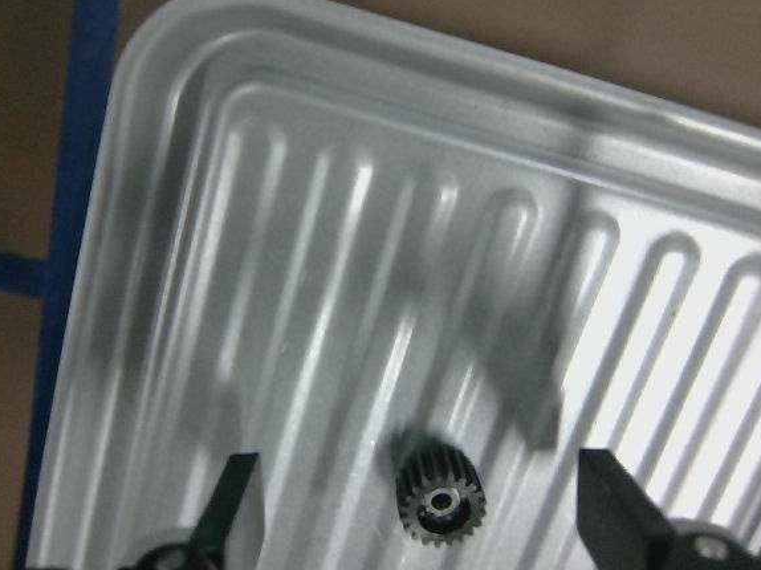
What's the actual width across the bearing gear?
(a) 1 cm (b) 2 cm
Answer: b
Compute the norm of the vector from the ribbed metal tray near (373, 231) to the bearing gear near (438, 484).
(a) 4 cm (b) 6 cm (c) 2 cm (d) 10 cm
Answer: b
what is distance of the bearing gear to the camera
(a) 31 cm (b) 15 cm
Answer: b
